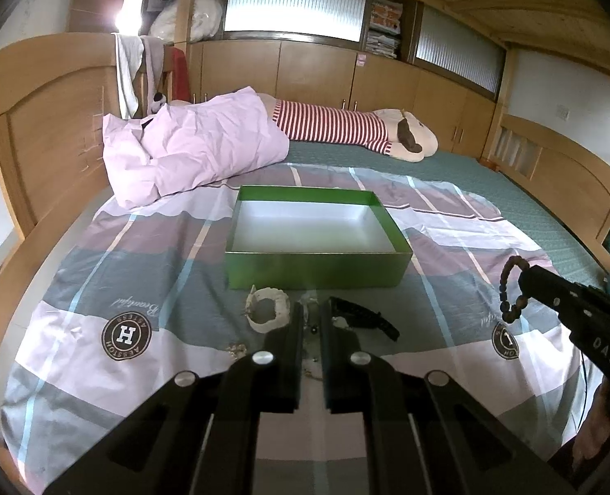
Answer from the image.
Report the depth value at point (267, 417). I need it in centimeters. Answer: 22.2 cm
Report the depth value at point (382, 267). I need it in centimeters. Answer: 35.9 cm
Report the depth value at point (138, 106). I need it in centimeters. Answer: 55.2 cm
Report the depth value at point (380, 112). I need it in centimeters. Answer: 104.7 cm
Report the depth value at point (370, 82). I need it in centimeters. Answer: 106.1 cm
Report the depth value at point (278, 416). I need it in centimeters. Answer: 22.3 cm
